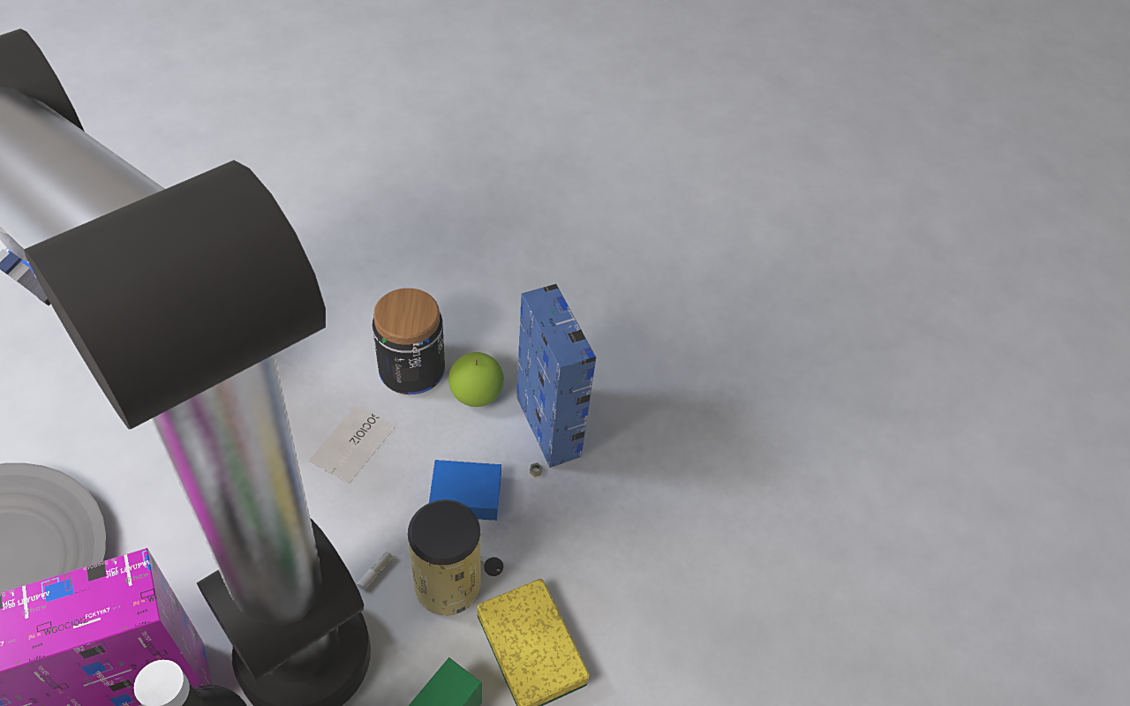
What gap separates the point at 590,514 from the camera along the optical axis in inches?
42.18

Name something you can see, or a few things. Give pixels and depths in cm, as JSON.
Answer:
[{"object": "jar", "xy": [409, 341], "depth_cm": 106.8}, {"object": "box", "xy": [468, 485], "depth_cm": 105.3}]

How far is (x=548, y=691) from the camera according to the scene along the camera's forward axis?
0.93 m

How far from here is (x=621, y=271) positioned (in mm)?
1284

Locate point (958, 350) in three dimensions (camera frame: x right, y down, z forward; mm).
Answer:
(484, -3, 1241)

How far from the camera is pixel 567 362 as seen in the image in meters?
0.96

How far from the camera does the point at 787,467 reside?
1.12 m

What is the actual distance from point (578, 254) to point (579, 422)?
1.039 ft

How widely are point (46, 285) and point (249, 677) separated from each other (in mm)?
570

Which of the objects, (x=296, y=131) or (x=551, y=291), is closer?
(x=551, y=291)

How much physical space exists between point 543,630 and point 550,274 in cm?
47.7

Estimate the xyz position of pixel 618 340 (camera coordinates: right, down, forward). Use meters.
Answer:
(0.064, -0.015, 1.216)

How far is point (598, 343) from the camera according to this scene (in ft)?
3.97

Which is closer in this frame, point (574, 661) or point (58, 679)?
point (58, 679)

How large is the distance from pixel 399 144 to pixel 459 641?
0.72 metres

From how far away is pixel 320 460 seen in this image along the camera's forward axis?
1.09 m

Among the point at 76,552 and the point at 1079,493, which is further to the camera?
the point at 1079,493

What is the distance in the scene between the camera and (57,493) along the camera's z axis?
1029mm
